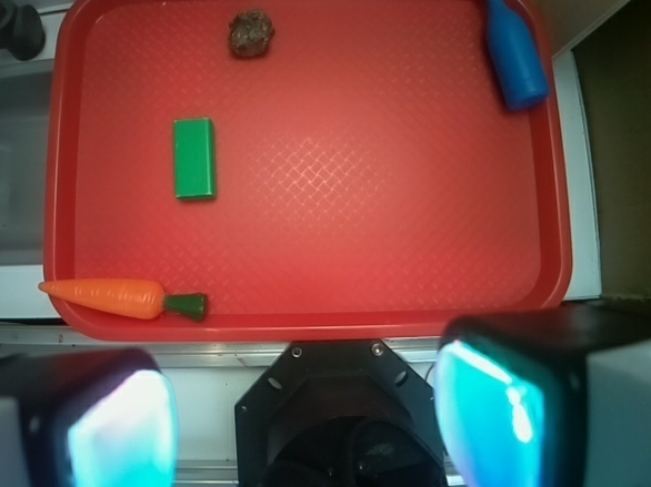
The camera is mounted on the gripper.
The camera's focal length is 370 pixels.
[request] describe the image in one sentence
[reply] A robot's wrist camera looks down at a red tray with a toy carrot, a green block, a blue bottle-shaped object and a small brown lump, with the gripper fingers at the bottom edge.
[request] Give me the depth of the carrot at (x=116, y=296). Measure in millimeters. Tell me briefly.
[reply] About 246 mm from the camera.
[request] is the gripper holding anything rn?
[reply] no, nothing
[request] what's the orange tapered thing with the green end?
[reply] a toy carrot
[request] What distance separates pixel (x=433, y=303) from the camera (millimeters)? Answer in a sentence.
[reply] It's 284 mm away.
